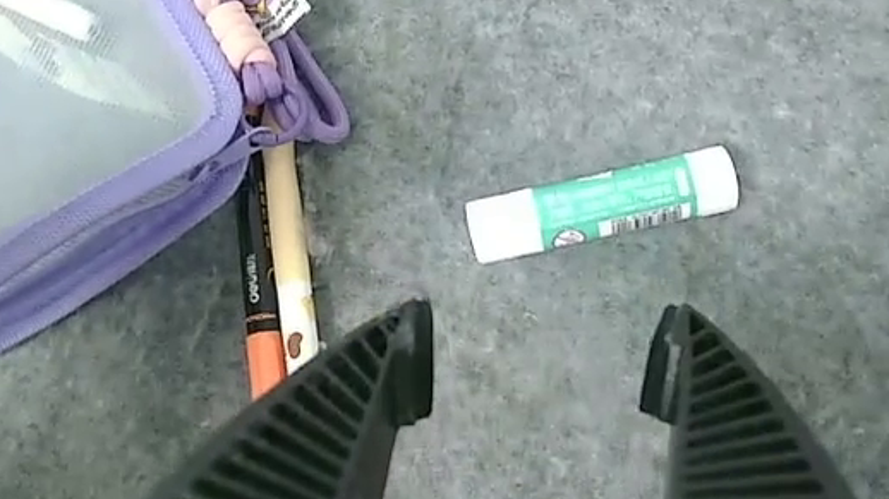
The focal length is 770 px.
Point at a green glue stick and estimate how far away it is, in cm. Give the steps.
Pixel: (603, 204)
Edges: (468, 235), (736, 175)
Size in the image = √((736 − 468)² + (235 − 175)²) = 275 px
Physical size ≈ 8.4 cm
Distance = focal length × physical size ÷ size in the image = 770 × 8.4 ÷ 275 = 23.5 cm
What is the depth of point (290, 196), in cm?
25.9
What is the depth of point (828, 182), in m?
0.250
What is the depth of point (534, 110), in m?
0.267
